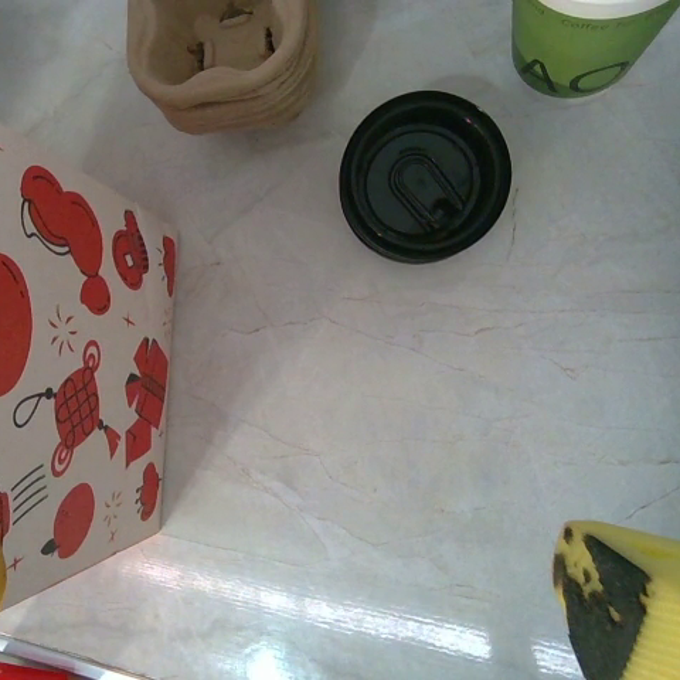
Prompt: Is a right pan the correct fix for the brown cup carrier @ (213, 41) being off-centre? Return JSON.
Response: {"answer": "no"}

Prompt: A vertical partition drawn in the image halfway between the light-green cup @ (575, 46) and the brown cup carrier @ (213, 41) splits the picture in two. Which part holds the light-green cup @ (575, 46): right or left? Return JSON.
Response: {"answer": "right"}

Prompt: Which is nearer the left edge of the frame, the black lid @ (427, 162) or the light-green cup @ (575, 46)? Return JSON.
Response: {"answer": "the black lid"}

